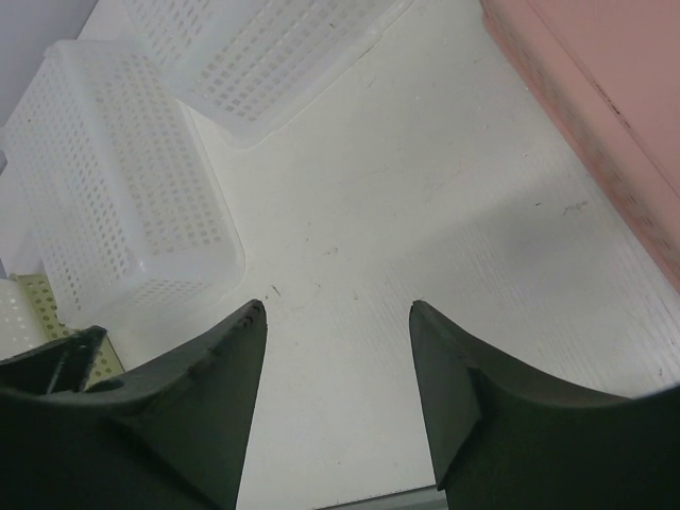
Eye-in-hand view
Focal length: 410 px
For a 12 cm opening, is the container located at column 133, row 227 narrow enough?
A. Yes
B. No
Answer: B.
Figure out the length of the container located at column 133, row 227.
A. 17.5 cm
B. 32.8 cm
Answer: B.
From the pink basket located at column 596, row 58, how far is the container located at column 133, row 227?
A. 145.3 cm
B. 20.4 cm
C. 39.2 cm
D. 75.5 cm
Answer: C.
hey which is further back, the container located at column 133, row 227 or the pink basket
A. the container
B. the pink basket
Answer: A.
